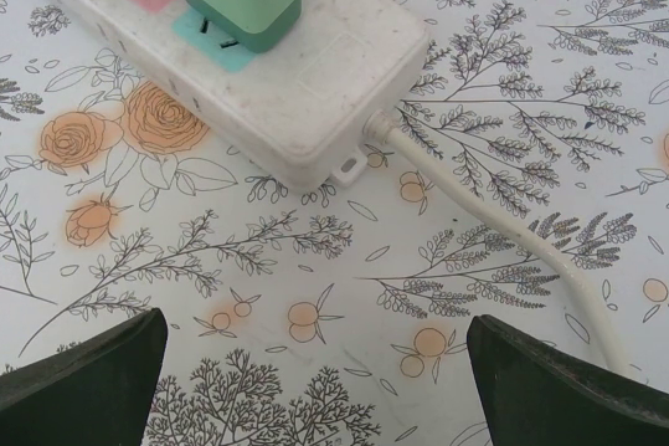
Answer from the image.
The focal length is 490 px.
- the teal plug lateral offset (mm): 20 to the left
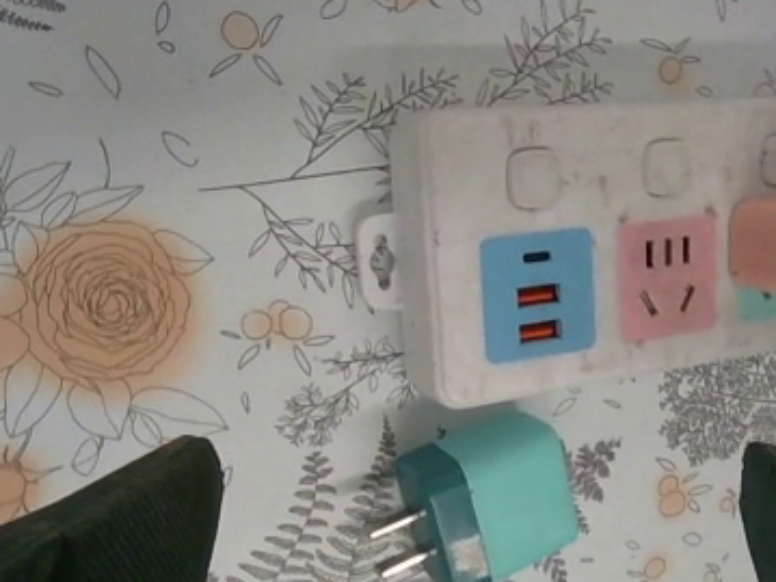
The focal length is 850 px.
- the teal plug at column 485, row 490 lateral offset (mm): 3 to the right
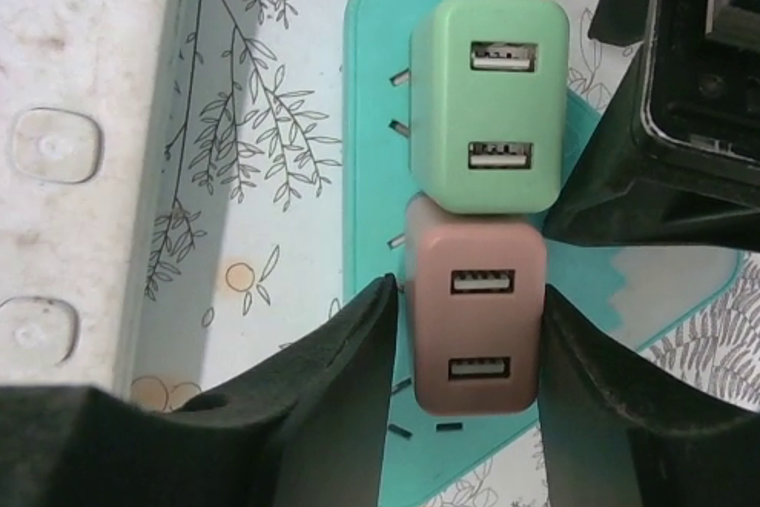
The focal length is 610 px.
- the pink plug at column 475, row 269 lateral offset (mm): 3 to the right
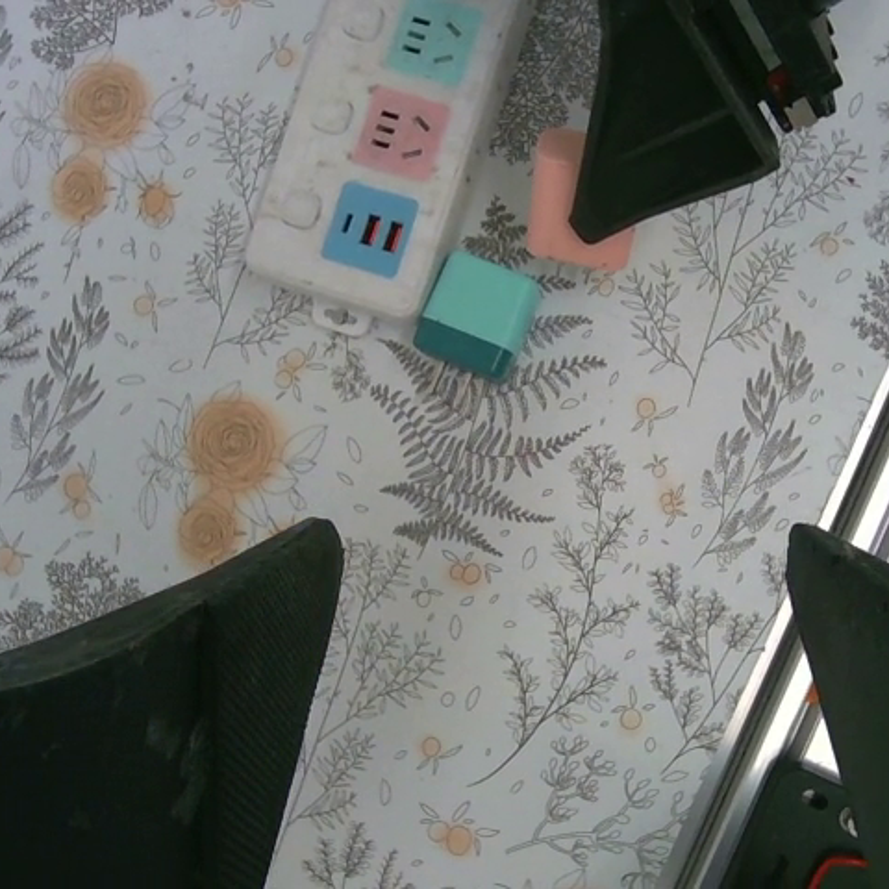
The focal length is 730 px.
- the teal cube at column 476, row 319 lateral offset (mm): 35 to the left
